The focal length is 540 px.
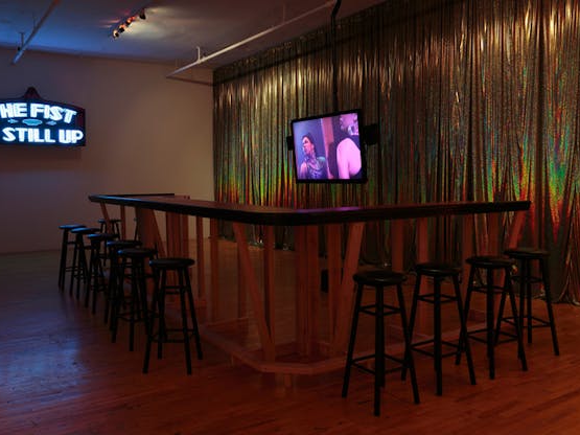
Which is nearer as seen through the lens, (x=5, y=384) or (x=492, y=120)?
(x=5, y=384)

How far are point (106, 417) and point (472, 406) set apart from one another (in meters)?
1.84

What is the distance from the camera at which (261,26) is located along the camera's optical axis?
736cm

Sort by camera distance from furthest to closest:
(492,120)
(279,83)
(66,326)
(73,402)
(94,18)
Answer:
(279,83)
(94,18)
(492,120)
(66,326)
(73,402)

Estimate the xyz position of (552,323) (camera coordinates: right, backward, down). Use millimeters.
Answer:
(1745, -3593, 706)

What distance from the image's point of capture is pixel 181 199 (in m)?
4.84

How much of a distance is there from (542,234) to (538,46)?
1.70m

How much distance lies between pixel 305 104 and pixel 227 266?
267 cm

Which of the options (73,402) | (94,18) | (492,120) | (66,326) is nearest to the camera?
(73,402)

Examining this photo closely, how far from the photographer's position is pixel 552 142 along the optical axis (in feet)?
15.8

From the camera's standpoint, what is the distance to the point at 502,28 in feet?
16.9

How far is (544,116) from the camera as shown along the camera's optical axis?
486 cm

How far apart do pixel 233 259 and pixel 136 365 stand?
14.0 ft

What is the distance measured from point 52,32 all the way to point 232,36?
2.49 meters

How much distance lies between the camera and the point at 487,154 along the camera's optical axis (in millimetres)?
5334

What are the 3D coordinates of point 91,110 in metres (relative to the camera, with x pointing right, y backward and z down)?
(-3.40, -9.14, -1.83)

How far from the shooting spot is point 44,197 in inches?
345

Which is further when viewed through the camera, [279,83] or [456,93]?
[279,83]

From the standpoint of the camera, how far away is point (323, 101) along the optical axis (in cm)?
755

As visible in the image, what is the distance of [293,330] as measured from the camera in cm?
409

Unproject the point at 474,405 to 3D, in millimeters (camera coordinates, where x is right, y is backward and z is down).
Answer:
(948, -2762, 961)

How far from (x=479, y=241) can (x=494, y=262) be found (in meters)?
2.32

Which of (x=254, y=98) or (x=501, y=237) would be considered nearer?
(x=501, y=237)
